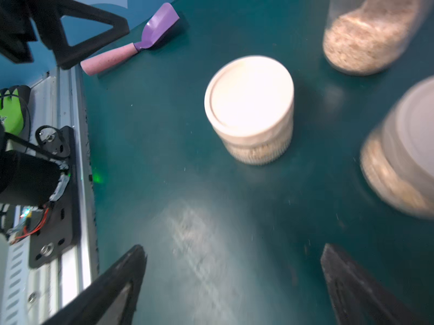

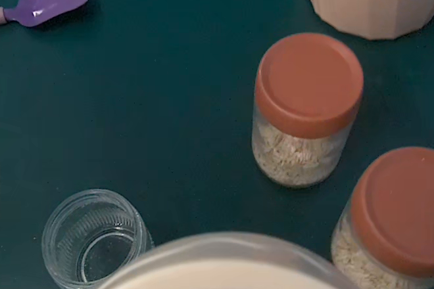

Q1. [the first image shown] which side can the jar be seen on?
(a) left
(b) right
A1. b

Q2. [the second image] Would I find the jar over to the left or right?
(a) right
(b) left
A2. a

